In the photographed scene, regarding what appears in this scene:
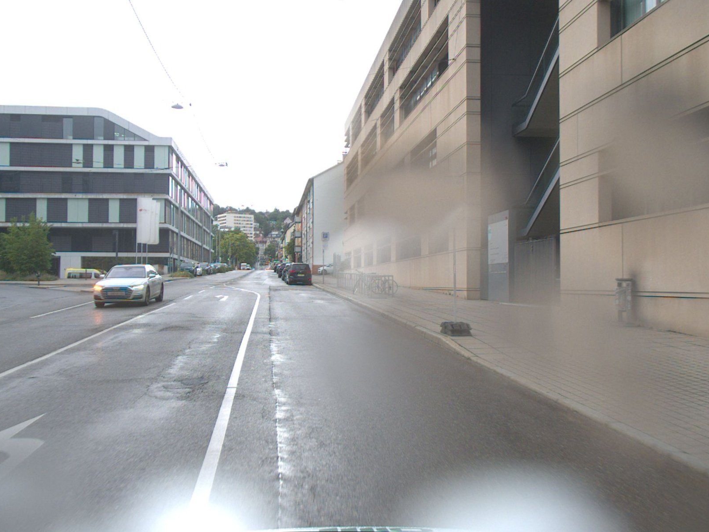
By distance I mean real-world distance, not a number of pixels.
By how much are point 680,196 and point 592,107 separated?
390 centimetres

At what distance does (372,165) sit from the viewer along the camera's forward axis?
57648mm

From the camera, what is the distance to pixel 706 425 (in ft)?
22.6

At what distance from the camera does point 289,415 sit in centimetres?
732

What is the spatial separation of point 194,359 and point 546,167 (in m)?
24.5

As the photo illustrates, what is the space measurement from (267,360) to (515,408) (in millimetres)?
4531

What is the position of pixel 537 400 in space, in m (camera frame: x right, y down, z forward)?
(2.09, 1.47, 8.23)

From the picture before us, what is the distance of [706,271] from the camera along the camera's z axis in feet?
44.9

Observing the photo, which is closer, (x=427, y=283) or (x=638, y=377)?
(x=638, y=377)

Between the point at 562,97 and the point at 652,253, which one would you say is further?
the point at 562,97

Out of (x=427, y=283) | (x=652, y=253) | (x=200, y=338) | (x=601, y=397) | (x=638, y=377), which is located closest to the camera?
(x=601, y=397)

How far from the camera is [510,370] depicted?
33.4 ft

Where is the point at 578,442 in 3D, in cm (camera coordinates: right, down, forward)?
(200, 150, 645)

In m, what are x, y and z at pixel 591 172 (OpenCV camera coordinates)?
(6.08, -2.29, 18.48)

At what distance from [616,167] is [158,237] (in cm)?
6840

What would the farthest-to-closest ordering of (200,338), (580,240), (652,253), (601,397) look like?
(580,240) > (652,253) > (200,338) > (601,397)

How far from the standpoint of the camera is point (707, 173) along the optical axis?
14.5 m

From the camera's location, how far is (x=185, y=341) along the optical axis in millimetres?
14037

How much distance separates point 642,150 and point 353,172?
5580 centimetres

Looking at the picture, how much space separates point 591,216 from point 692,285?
4636mm

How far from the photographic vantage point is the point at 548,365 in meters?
10.6

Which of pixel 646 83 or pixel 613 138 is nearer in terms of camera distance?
pixel 646 83

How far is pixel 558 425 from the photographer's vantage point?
6.99 m
